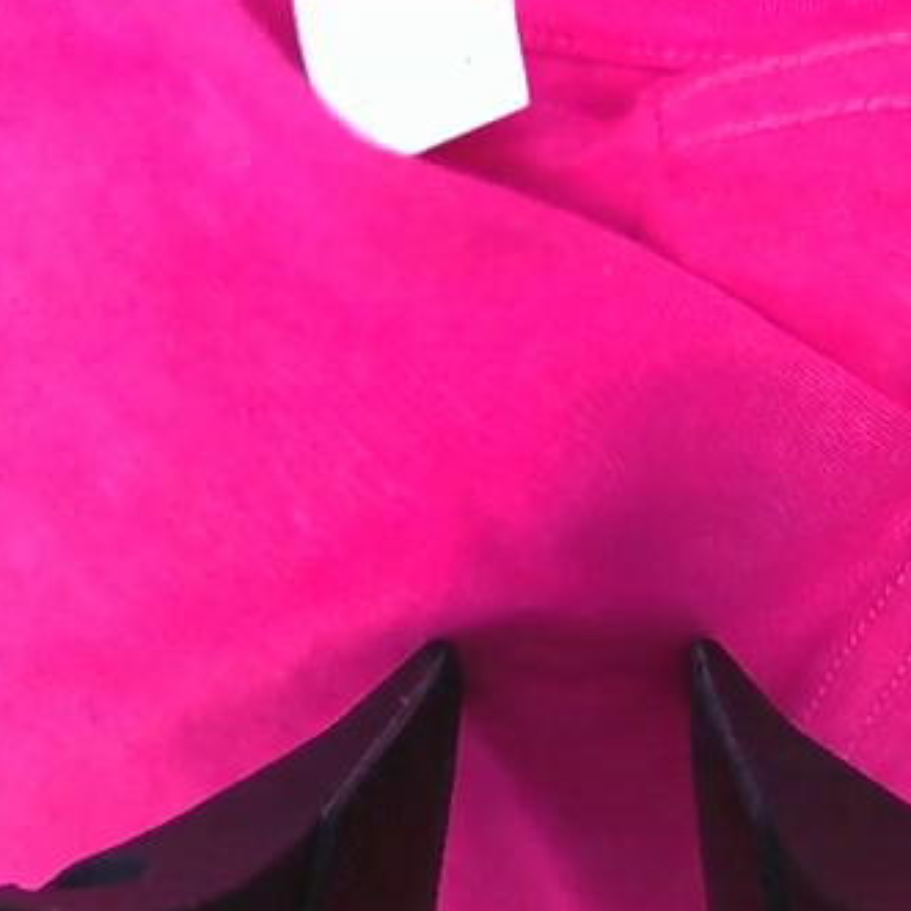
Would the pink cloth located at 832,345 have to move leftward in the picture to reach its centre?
yes
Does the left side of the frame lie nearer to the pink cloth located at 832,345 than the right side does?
no
